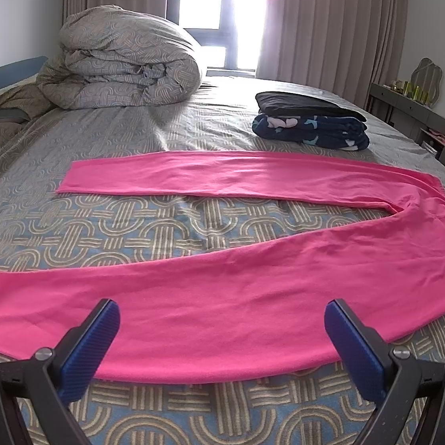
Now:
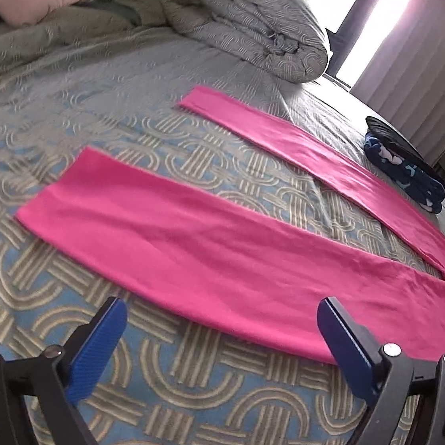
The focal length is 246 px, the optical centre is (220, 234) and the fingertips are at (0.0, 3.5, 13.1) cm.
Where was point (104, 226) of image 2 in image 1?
[11, 324]
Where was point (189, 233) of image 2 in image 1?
[59, 308]
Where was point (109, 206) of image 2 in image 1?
[11, 309]
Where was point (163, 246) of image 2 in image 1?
[45, 325]
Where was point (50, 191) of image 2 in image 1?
out of view
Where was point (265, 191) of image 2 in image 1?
[128, 238]
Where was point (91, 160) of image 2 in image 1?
out of view
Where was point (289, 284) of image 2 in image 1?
[149, 318]
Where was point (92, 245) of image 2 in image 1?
[6, 339]
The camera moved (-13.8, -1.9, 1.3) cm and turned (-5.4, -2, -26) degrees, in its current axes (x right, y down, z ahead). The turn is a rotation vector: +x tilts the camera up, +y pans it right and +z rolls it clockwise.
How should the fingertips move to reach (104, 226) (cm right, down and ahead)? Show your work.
Match in image 1: (11, 324)
Lens distortion: too large to triangulate
Estimated depth ≈ 16.5 cm
Right of the camera ≈ -8.4 cm
Down from the camera ≈ -0.6 cm
From the fingertips = (right, down, depth) - fingertips = (-8.4, -0.6, 16.5) - (0.0, 3.5, 13.1) = (-8.4, -4.1, 3.4) cm
Between the fingers? no
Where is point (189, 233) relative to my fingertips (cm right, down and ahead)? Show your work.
Match in image 1: (59, 308)
Lens distortion: too large to triangulate
Estimated depth ≈ 18.9 cm
Right of the camera = (x - centre x) × depth / focal length = (189 - 220) × 18.9 / 246 = -2.4 cm
Down from the camera = (y - centre y) × depth / focal length = (233 - 234) × 18.9 / 246 = -0.1 cm
From the fingertips = (right, down, depth) - fingertips = (-2.4, -0.1, 18.9) - (0.0, 3.5, 13.1) = (-2.4, -3.6, 5.8) cm
Between the fingers? no
